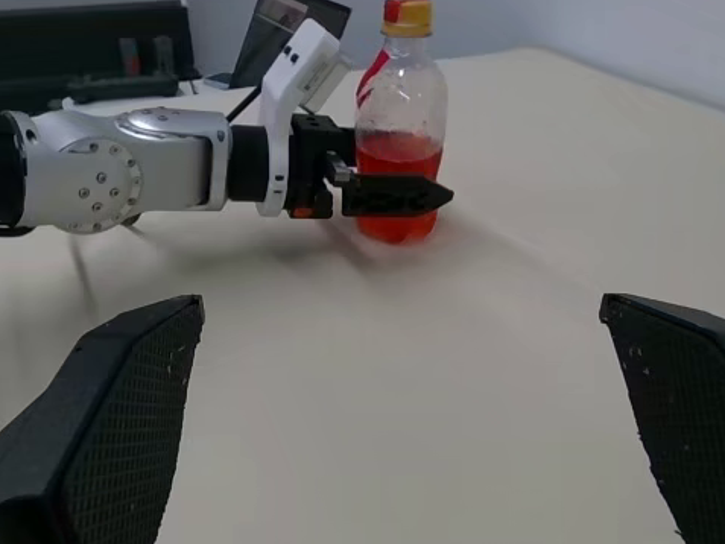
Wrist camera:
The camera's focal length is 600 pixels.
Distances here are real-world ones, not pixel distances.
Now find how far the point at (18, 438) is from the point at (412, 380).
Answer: ~25.7 cm
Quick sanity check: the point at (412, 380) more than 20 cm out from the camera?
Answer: yep
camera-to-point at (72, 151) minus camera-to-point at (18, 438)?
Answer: ~22.8 cm
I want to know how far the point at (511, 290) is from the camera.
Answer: ~37.2 cm
